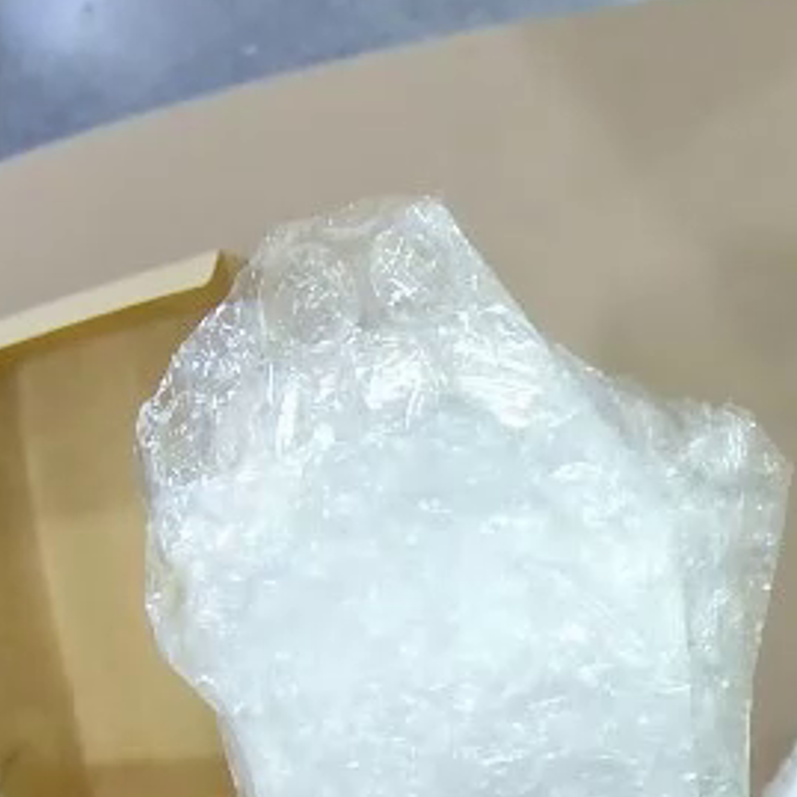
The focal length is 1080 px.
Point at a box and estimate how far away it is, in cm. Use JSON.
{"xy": [1, 594], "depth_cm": 51.1}
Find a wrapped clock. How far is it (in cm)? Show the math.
Pixel: (475, 715)
Opposite edges: (214, 714), (748, 714)
Size in the image = 748 - 214 = 534 px
Actual size: about 5.7 cm
Depth = focal length * actual size / size in the image = 1080 * 5.7 / 534 = 11.5 cm
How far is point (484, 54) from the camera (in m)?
0.47
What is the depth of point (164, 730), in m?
0.54
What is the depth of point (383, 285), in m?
0.11
